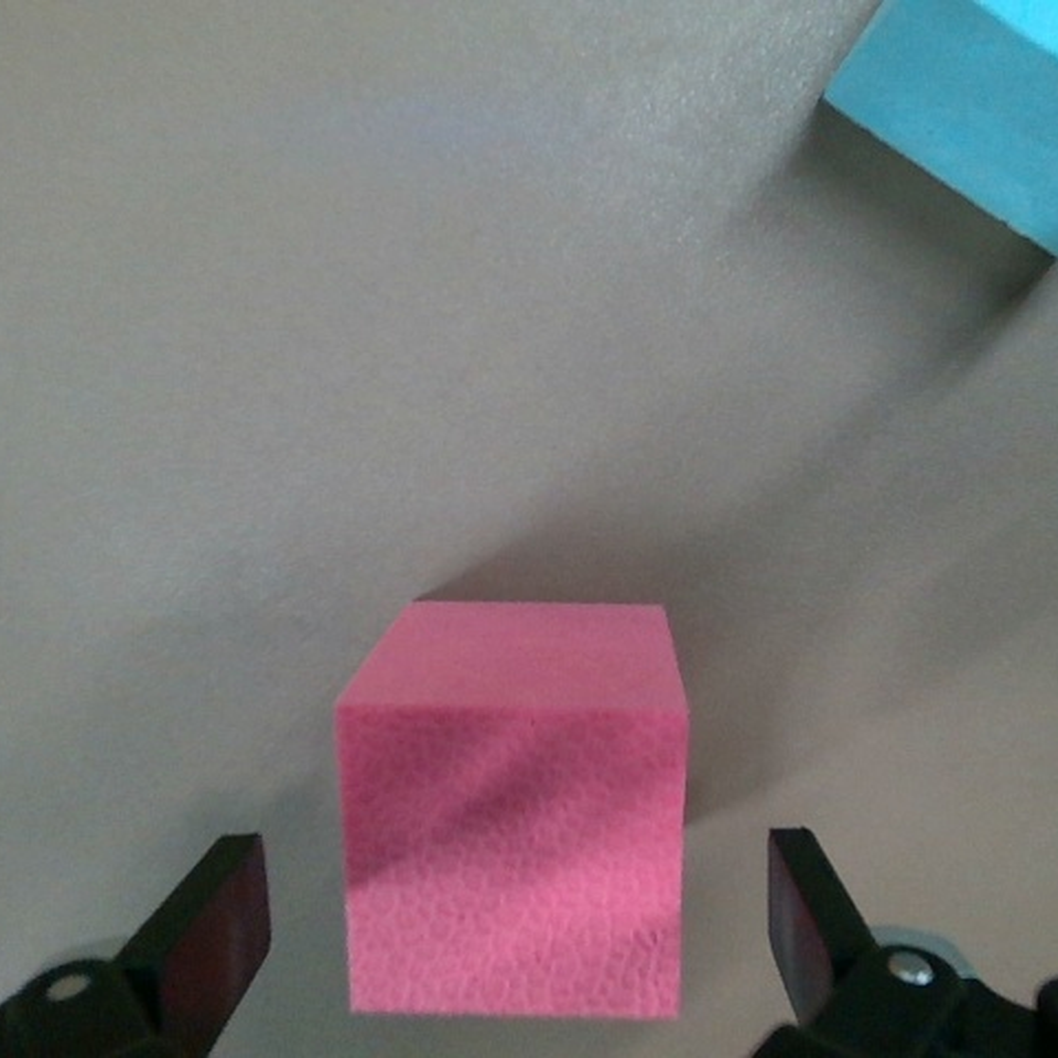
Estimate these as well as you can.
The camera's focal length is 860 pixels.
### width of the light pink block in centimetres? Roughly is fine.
6

